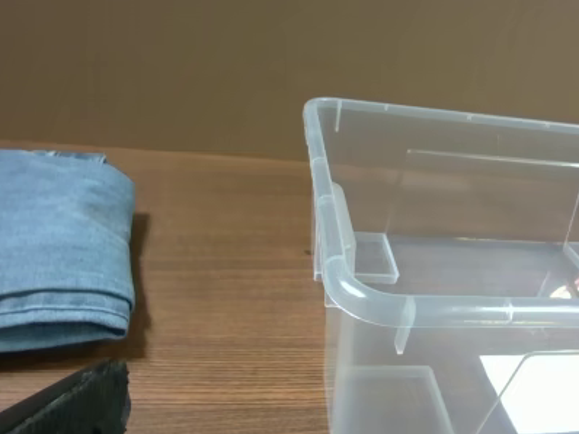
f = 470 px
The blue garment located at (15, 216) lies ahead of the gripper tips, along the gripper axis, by 9 in.
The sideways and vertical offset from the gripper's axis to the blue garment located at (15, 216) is 10 in left and 3 in down.
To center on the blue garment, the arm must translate left.
